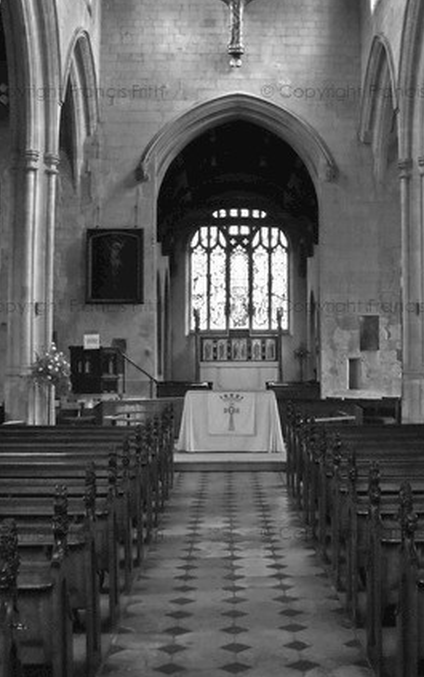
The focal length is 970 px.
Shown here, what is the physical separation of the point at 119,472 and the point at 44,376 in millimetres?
8979

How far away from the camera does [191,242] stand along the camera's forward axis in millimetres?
34423

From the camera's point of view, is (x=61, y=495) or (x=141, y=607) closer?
(x=61, y=495)

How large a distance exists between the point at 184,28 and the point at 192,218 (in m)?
12.0

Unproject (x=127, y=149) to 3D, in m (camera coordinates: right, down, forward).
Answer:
(-1.94, -4.31, 22.05)

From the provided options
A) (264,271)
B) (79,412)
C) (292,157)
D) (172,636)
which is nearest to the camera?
(172,636)

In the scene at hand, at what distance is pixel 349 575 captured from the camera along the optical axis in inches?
248

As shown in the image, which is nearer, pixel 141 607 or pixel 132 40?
pixel 141 607

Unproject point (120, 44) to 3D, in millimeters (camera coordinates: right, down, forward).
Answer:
(-2100, -6775, 22153)

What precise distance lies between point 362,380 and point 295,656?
16.7 meters

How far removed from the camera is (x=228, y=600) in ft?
22.1

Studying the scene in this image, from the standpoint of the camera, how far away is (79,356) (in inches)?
785

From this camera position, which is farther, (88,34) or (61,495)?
(88,34)

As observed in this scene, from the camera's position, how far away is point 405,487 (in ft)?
15.4

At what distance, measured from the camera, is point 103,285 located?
21.8 m

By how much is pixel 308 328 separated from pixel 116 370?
1328 centimetres

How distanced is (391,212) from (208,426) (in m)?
8.35

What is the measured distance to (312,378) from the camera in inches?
1239

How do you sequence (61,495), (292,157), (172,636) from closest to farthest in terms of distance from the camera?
(61,495), (172,636), (292,157)

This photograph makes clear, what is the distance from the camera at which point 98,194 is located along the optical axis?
2201cm

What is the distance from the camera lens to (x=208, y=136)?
2762 cm

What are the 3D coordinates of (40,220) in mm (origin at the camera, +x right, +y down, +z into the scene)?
(-2986, -2066, 16919)

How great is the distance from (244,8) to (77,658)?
62.6ft
